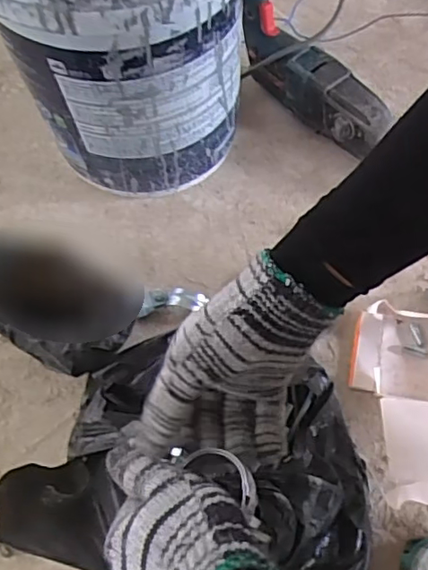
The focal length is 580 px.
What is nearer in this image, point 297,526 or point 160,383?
point 160,383

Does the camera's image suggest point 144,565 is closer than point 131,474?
Yes

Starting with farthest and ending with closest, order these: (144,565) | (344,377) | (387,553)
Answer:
(344,377) > (387,553) > (144,565)

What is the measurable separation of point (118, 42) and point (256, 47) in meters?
0.327

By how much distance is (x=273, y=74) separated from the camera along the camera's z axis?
82.2cm

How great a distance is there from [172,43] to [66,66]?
11.1 cm

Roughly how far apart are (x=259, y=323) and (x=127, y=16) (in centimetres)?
32.3

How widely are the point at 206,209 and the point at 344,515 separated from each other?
0.433 meters

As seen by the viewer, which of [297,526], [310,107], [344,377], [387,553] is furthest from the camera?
[310,107]

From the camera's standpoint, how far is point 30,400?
703 millimetres

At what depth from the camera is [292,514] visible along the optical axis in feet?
1.699

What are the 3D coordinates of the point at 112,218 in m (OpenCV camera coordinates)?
(-0.136, -0.091, 0.805)

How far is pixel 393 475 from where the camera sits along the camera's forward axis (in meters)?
0.566

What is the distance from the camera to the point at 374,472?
2.085 ft

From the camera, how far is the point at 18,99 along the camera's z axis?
35.93 inches

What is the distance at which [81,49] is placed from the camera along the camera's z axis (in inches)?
22.32

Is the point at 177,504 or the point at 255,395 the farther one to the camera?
the point at 255,395

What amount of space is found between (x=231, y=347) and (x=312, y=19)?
2.605 feet

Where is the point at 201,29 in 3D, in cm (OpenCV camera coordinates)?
(-1.2, -26.1, 58.7)

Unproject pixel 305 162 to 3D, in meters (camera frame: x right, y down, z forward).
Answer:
(0.132, -0.176, 0.818)

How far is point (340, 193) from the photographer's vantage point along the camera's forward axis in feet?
1.217

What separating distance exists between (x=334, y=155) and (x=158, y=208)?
10.20 inches

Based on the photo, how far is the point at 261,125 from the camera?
2.823 ft
